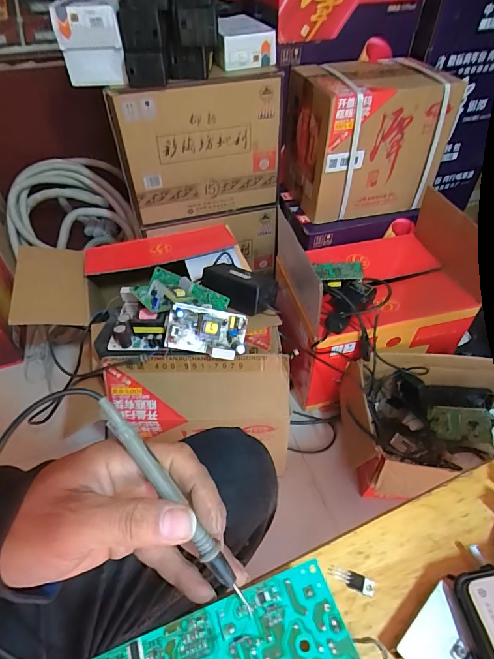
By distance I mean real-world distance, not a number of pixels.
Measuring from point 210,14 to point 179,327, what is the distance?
583 mm

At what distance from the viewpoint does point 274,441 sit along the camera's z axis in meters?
0.730

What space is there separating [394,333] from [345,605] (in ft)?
2.116

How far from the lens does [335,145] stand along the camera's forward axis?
824mm

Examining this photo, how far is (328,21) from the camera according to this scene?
34.24 inches

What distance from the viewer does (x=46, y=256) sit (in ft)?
2.979

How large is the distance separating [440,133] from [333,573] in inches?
36.68

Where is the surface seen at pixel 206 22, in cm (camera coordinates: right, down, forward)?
(-7.5, -56.5, 71.0)

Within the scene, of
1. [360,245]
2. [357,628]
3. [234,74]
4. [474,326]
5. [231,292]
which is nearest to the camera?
[357,628]

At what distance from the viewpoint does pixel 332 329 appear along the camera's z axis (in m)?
0.771

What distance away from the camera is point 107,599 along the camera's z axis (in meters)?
0.330

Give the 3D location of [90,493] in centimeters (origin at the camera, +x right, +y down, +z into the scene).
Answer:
(-8.6, 9.0, 21.1)

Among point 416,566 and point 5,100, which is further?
point 5,100

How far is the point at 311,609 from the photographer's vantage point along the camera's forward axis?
22.5 centimetres

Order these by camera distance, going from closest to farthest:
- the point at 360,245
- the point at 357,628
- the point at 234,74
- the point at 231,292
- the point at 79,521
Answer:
1. the point at 79,521
2. the point at 357,628
3. the point at 231,292
4. the point at 234,74
5. the point at 360,245

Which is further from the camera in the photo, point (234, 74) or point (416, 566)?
point (234, 74)

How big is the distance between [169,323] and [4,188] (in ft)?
3.343

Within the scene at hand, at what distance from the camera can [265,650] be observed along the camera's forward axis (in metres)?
0.212

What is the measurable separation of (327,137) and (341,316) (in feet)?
1.244

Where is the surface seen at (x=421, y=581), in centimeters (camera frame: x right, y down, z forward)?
(12.0, 17.3, 26.6)

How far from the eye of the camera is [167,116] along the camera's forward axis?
2.694 feet

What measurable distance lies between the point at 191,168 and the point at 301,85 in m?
0.312

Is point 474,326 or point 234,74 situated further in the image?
point 474,326
